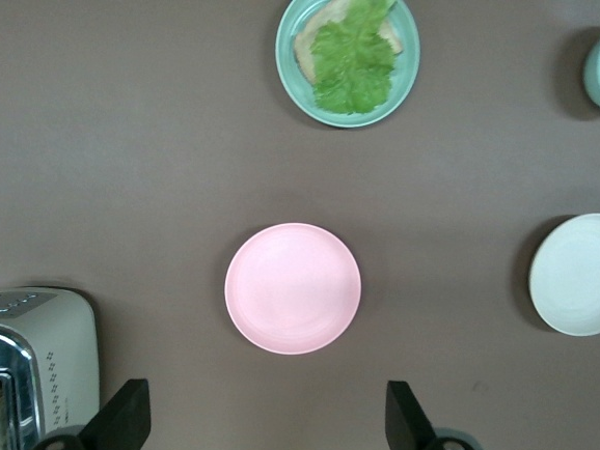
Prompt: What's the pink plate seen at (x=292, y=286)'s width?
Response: approx. 20.2 centimeters

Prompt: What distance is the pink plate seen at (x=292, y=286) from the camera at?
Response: approx. 61.0 centimeters

